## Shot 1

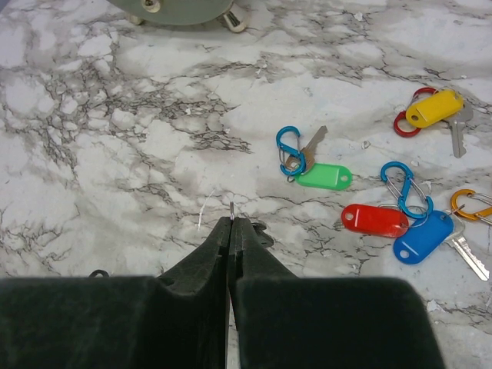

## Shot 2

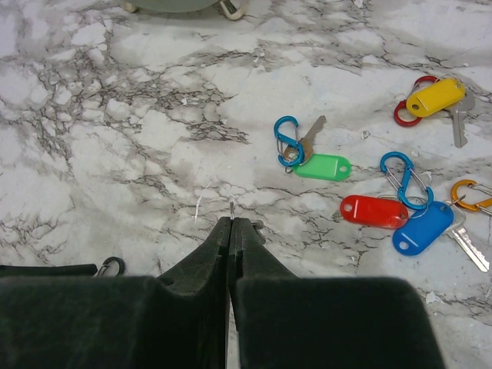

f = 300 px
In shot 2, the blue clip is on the right.
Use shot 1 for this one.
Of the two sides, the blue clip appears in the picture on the right.
